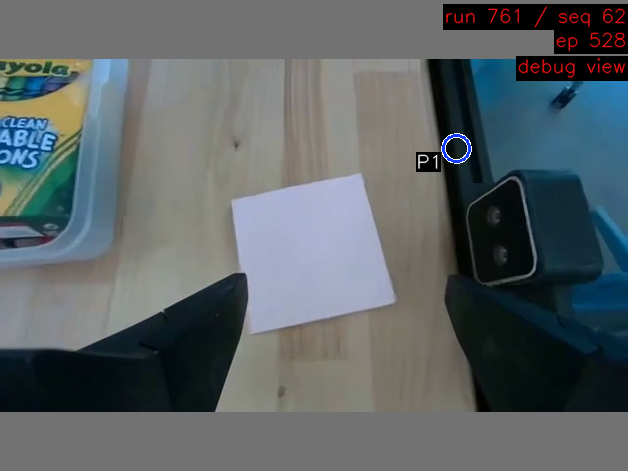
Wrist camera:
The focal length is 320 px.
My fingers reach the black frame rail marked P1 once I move 0.075 metres to the right, 0.042 metres up and 0.104 metres forward.
